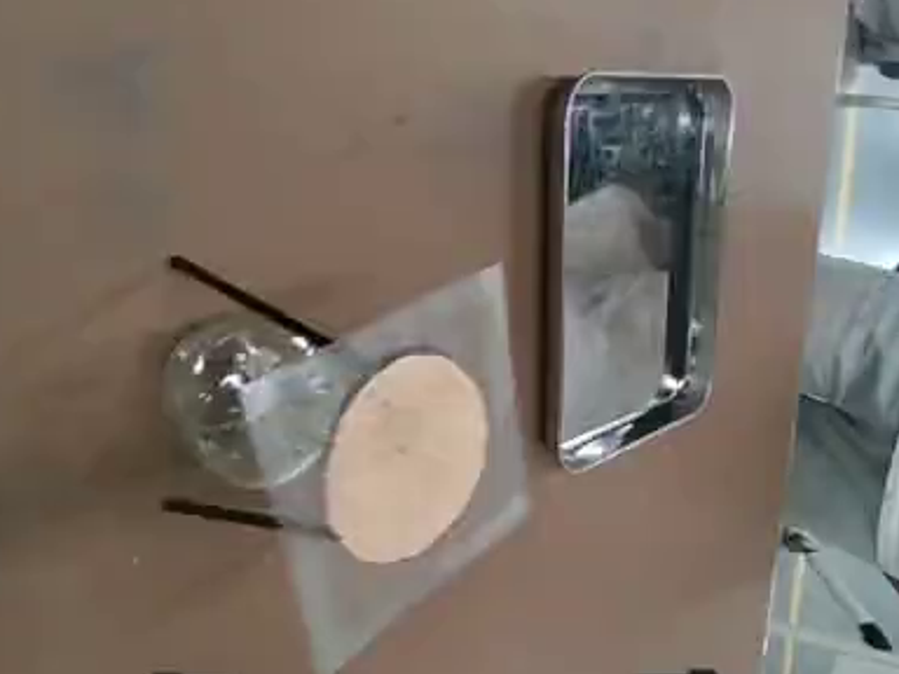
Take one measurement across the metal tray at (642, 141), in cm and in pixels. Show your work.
Physical size ≈ 26.4 cm
Opposite edges: (640, 76), (640, 441)
Size in the image = 441 − 76 = 365 px
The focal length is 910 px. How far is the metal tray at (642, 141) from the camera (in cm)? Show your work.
Depth = focal length × physical size ÷ size in the image = 910 × 26.4 ÷ 365 = 65.8 cm
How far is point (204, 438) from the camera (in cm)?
38.0
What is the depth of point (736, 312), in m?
0.799
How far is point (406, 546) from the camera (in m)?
0.354
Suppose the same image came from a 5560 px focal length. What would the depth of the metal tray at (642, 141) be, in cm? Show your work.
Depth = focal length × physical size ÷ size in the image = 5560 × 26.4 ÷ 365 = 402.1 cm
